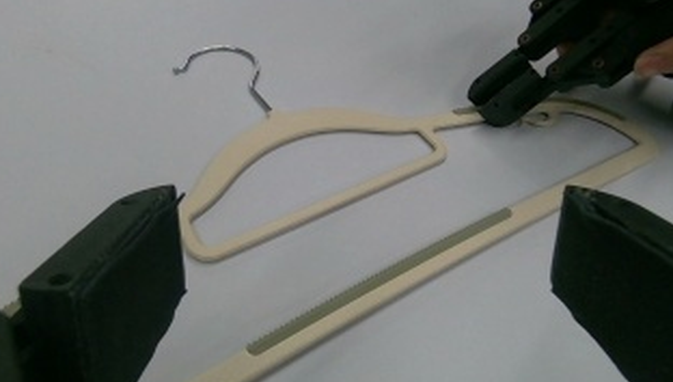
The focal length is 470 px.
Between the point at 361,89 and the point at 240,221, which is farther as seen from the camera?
the point at 361,89

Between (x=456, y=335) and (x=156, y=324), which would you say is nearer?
(x=156, y=324)

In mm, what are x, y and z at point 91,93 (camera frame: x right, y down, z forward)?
(-143, -57, 267)

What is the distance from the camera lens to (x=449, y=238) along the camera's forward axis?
0.771ft

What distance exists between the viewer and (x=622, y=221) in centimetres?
8.0

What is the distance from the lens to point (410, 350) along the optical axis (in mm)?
195

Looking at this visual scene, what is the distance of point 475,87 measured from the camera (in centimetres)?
29.5

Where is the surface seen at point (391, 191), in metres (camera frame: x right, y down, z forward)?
(0.029, 0.000, 0.250)

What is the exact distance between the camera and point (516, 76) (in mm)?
291

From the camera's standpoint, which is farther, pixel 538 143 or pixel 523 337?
pixel 538 143

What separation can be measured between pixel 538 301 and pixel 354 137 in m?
0.13

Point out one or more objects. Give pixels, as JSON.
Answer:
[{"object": "hanger", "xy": [326, 124]}]

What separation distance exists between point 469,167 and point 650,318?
19.9 cm

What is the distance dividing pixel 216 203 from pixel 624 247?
0.606 feet

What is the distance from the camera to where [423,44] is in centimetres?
34.6

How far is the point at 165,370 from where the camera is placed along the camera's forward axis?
176mm

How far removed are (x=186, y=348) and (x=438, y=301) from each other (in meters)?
0.11

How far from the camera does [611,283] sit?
0.08 m
